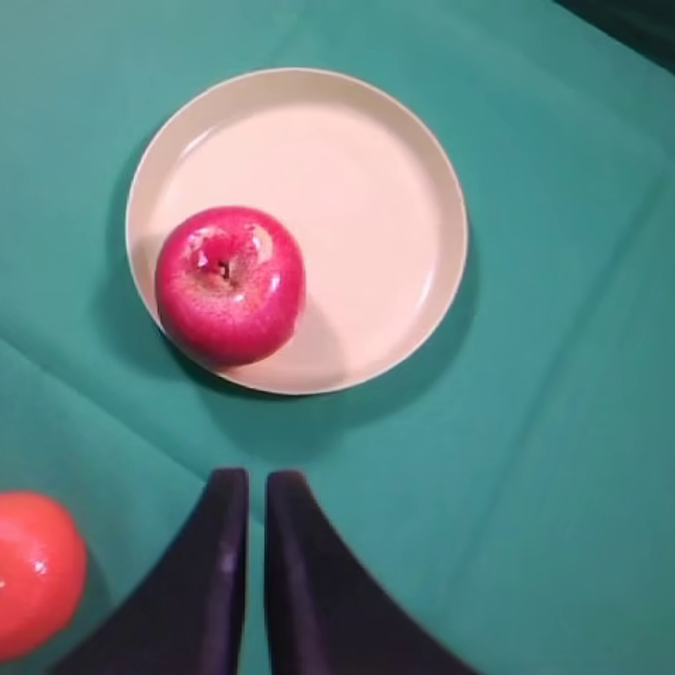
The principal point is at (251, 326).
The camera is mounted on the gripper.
Estimate where the crimson apple is relative to the camera in 3D, returning x, y, z in m with axes x right, y up, z backward. Answer: [-0.010, 0.018, -0.313]
